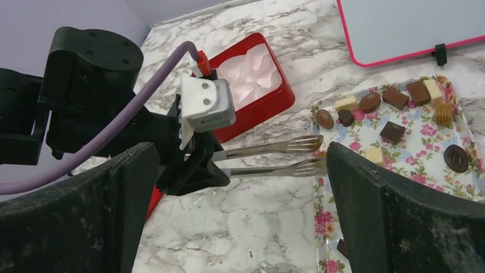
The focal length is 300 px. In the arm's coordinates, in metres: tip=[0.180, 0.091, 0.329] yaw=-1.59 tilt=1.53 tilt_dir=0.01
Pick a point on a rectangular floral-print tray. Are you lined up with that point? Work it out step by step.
Rectangular floral-print tray: at (414, 157)
Going straight down, the gripper lands at: (361, 259)
Error right in the image ≈ 0.098 m
Error up in the image ≈ 0.120 m
Image right, in the arm's axes = (cos(yaw), sin(yaw)) = (cos(-1.59), sin(-1.59)) = (-0.019, -1.000)
Image up, in the arm's axes = (-sin(yaw), cos(yaw)) = (1.000, -0.019)
Move = error right × image right + error up × image up = 0.098 × (-0.019, -1.000) + 0.120 × (1.000, -0.019) = (0.118, -0.100) m
Goal = tip + move = (0.180, 0.091) + (0.118, -0.100) = (0.298, -0.009) m
Distance to move = √(0.118² + (-0.100)²) = 0.155 m
Lined up (within 0.02 m)? 0.155 ≥ 0.02, so no
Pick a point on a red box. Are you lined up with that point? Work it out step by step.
Red box: at (276, 102)
Going straight down, the gripper lands at: (361, 259)
Error right in the image ≈ -0.090 m
Error up in the image ≈ 0.264 m
Image right, in the arm's axes = (cos(yaw), sin(yaw)) = (cos(-1.59), sin(-1.59)) = (-0.019, -1.000)
Image up, in the arm's axes = (-sin(yaw), cos(yaw)) = (1.000, -0.019)
Move = error right × image right + error up × image up = -0.090 × (-0.019, -1.000) + 0.264 × (1.000, -0.019) = (0.266, 0.085) m
Goal = tip + move = (0.180, 0.091) + (0.266, 0.085) = (0.446, 0.176) m
Distance to move = √(0.266² + 0.085²) = 0.279 m
Lined up (within 0.02 m)? 0.279 ≥ 0.02, so no
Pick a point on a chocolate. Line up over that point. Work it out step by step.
Chocolate: at (456, 159)
Going straight down, the gripper lands at: (361, 259)
Error right in the image ≈ 0.142 m
Error up in the image ≈ 0.101 m
Image right, in the arm's axes = (cos(yaw), sin(yaw)) = (cos(-1.59), sin(-1.59)) = (-0.019, -1.000)
Image up, in the arm's axes = (-sin(yaw), cos(yaw)) = (1.000, -0.019)
Move = error right × image right + error up × image up = 0.142 × (-0.019, -1.000) + 0.101 × (1.000, -0.019) = (0.098, -0.144) m
Goal = tip + move = (0.180, 0.091) + (0.098, -0.144) = (0.278, -0.053) m
Distance to move = √(0.098² + (-0.144)²) = 0.174 m
Lined up before moving (within 0.02 m)? 0.174 ≥ 0.02, so no
